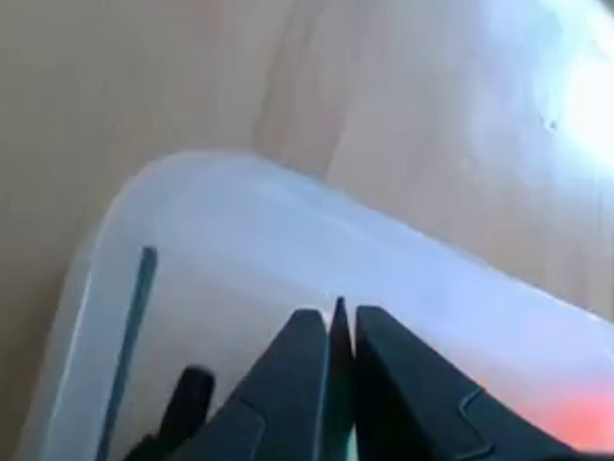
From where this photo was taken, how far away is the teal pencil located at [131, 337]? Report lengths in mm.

115 mm

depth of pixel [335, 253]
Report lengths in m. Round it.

0.15 m

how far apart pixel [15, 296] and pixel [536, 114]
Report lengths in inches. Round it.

7 in

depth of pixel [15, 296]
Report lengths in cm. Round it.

10 cm

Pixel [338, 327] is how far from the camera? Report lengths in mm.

98 mm

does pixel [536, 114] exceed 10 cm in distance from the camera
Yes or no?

Yes

